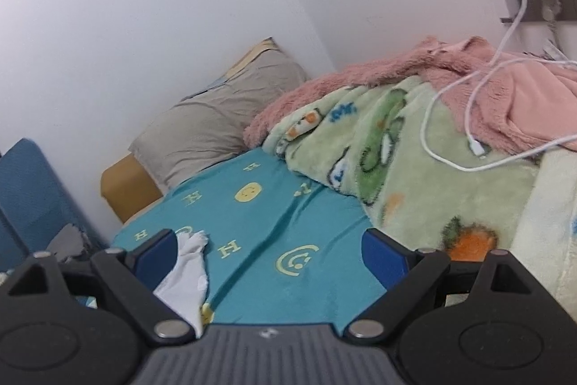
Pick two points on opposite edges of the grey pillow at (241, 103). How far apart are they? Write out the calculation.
Actual size ≈ 67.4 cm
Edges: (148, 172), (297, 63)
Size in pixels = √((297 - 148)² + (172 - 63)²) = 185 px
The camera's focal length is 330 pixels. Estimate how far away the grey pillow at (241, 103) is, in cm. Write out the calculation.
Depth = focal length × actual size / size in pixels = 330 × 67.4 / 185 = 120.2 cm
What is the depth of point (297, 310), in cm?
41.3
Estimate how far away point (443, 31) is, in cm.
62.6
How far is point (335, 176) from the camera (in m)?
0.613
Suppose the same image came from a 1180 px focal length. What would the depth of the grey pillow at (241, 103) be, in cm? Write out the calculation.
Depth = focal length × actual size / size in pixels = 1180 × 67.4 / 185 = 429.9 cm
